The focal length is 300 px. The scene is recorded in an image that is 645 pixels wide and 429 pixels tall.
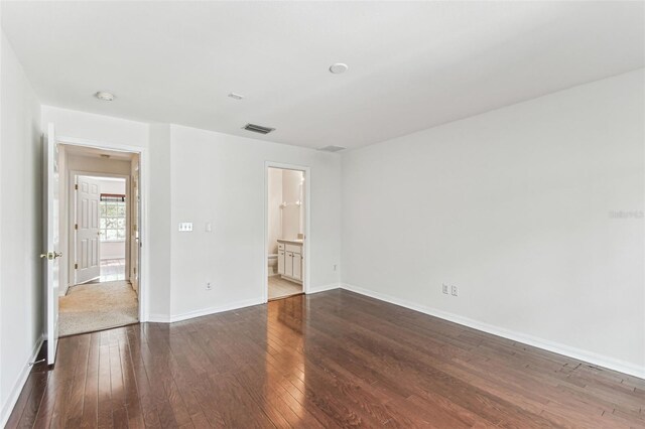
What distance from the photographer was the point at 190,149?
409cm

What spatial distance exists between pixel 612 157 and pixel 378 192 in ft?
9.31

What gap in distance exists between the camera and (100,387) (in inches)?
94.9

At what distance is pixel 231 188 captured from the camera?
4453 mm

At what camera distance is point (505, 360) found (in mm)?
2879

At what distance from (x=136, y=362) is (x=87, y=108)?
274cm

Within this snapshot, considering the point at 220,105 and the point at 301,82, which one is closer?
the point at 301,82

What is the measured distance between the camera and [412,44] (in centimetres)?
215

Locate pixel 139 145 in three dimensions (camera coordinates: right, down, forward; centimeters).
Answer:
(-233, -88, 387)

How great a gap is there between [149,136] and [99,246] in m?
4.07

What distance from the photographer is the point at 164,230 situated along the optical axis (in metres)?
3.91

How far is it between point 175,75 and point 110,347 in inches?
109

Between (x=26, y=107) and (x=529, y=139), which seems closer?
(x=26, y=107)

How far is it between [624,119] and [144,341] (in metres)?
5.11

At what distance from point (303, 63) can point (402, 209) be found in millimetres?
2825

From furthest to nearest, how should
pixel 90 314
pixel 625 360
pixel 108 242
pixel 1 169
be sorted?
pixel 108 242 → pixel 90 314 → pixel 625 360 → pixel 1 169

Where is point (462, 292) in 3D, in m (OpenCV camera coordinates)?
(1.75, 0.98, 3.82)

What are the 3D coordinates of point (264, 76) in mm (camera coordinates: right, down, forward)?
(-499, -1194, 2623)

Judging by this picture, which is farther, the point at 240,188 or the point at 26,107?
the point at 240,188

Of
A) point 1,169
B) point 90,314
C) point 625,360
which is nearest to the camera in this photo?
point 1,169

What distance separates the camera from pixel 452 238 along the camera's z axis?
13.0ft

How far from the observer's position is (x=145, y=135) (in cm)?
392

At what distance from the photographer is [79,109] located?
11.1 feet
